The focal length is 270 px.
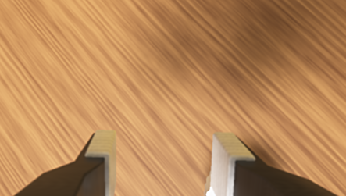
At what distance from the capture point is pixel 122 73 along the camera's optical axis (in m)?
0.188

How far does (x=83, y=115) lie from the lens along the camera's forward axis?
0.635 ft

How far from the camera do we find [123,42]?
0.613 feet

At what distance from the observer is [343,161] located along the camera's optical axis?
0.582 ft

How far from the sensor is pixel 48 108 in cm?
19.6

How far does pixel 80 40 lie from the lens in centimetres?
19.0

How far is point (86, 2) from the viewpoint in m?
0.188

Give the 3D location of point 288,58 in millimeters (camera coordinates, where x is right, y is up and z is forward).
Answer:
(69, 26, 176)

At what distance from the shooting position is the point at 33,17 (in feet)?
0.634

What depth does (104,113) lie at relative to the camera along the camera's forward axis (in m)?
0.192

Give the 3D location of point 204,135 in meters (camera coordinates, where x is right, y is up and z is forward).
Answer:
(0.019, -0.023, 0.185)
